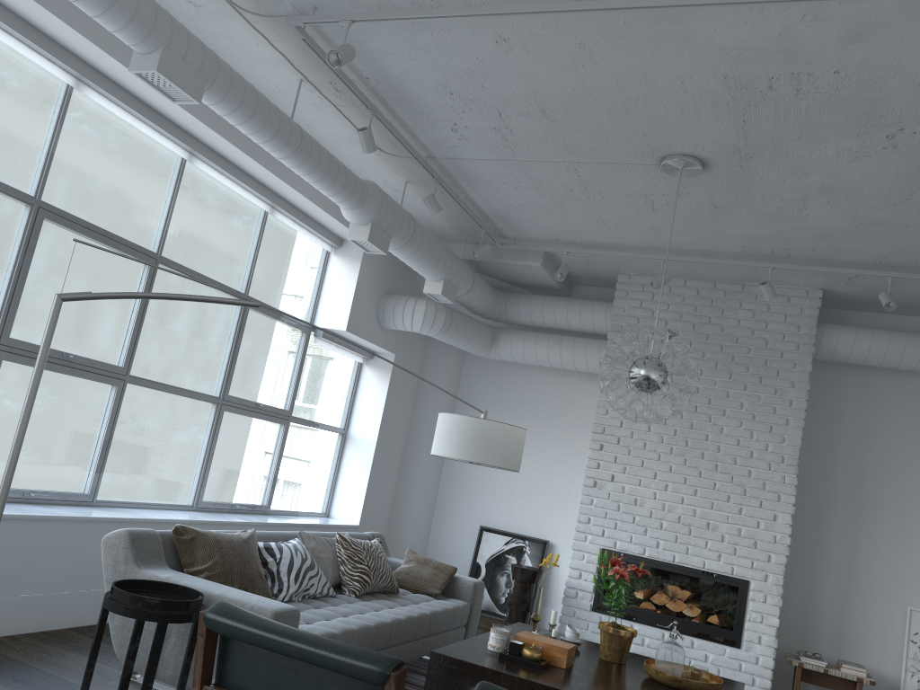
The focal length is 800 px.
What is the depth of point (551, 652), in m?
3.858
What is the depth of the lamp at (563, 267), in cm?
653.5
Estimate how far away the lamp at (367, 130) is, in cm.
460.9
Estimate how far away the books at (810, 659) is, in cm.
608.8
